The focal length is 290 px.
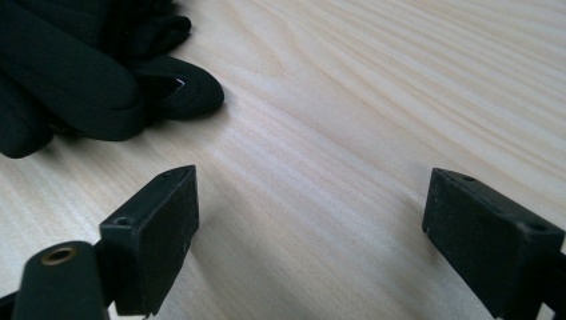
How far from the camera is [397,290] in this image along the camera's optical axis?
0.093 metres

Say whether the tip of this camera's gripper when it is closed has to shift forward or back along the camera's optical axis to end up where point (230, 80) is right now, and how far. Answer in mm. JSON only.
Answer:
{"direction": "forward", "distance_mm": 19}

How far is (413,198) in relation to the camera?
0.107m

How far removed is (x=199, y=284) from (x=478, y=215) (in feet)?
0.274

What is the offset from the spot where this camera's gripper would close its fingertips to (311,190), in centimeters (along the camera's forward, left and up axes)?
(-0.4, -0.2, -0.5)

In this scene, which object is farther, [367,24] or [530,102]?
[367,24]

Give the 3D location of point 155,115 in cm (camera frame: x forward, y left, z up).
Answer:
(11.9, 5.2, 1.8)

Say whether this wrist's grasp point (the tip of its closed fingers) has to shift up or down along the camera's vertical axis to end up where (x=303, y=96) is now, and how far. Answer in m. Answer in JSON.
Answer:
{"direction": "up", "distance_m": 0.034}

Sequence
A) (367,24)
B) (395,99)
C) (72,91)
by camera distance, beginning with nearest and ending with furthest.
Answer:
1. (72,91)
2. (395,99)
3. (367,24)

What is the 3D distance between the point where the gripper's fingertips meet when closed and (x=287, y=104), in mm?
34

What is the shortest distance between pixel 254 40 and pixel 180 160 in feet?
0.231

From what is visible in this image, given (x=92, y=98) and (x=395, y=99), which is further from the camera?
(x=395, y=99)

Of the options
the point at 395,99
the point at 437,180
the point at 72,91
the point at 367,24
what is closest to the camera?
the point at 437,180

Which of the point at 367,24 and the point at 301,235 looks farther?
the point at 367,24

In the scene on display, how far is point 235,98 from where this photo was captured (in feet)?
0.418

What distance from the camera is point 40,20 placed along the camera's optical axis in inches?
4.04

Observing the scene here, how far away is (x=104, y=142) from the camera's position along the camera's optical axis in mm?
119

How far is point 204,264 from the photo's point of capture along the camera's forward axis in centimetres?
9.7

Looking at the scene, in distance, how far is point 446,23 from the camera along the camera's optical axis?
146mm

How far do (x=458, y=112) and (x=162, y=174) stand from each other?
119mm

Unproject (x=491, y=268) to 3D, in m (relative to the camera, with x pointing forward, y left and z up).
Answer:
(0.067, -0.049, -0.025)

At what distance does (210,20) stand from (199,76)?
0.156 feet

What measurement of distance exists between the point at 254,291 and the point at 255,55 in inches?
4.05

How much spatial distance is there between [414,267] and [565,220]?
0.190 ft

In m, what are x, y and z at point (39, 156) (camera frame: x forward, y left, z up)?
(0.117, 0.098, 0.001)

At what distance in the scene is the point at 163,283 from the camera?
67 millimetres

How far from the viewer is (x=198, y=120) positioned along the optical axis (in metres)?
0.123
